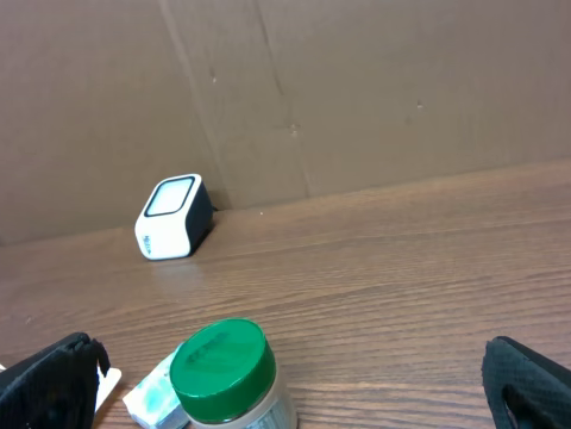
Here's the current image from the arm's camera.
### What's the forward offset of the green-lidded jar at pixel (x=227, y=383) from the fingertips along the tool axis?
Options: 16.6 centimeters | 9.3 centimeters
9.3 centimeters

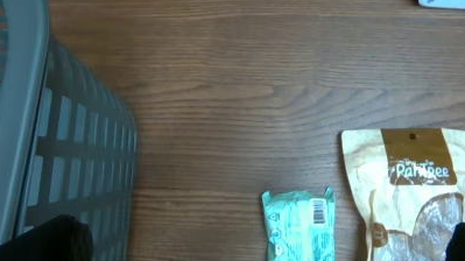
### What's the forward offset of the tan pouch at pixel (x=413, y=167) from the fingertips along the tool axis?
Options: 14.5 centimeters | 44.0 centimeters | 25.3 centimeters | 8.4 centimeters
25.3 centimeters

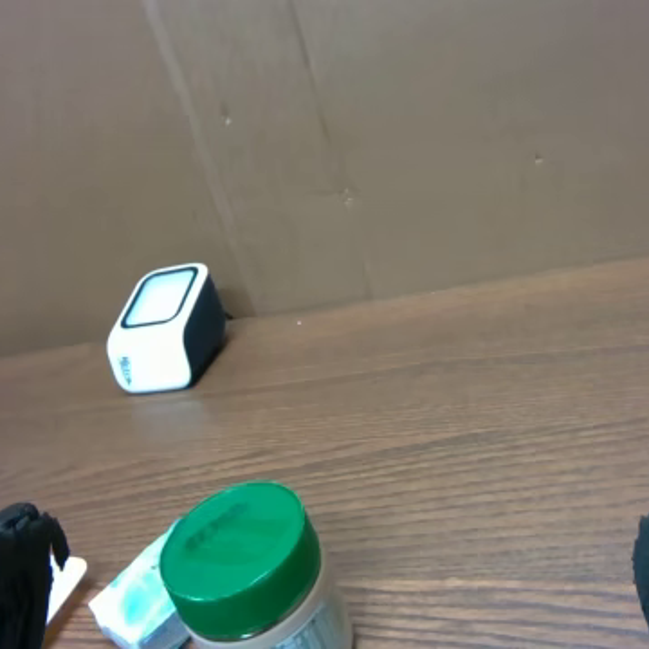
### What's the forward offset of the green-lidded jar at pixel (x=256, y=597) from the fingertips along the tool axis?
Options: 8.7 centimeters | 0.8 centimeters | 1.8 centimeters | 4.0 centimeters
8.7 centimeters

